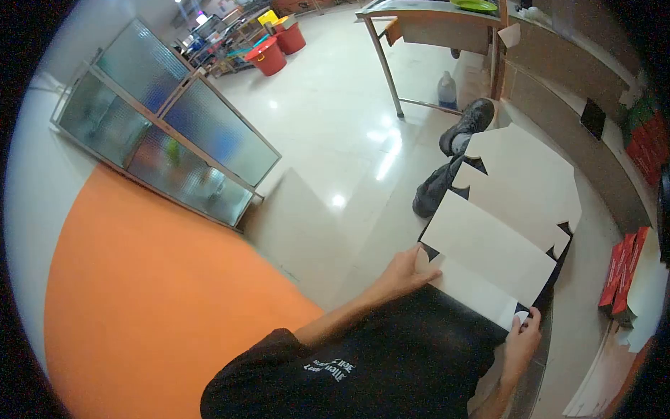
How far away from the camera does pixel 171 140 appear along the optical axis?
91.3 centimetres

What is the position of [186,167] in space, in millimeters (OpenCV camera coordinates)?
(-868, -246, 1049)

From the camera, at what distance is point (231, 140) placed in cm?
123.3

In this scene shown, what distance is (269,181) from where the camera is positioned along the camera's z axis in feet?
5.341

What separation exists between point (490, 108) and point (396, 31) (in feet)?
2.559

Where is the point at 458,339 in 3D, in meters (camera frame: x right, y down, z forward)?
(0.228, 0.242, 0.305)

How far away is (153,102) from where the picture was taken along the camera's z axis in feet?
2.449

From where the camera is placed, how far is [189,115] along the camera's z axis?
0.929 meters

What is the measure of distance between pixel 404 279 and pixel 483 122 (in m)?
0.584

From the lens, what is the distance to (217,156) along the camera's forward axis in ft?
3.991

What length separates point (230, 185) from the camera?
1371 millimetres

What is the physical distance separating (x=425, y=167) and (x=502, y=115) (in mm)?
426

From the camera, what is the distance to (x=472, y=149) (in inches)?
13.02

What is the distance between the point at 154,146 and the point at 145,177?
7.10 inches

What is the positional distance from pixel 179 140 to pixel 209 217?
551 millimetres

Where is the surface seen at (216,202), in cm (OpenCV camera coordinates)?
(-79.5, -4.6, 131.5)

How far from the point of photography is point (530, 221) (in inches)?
11.73
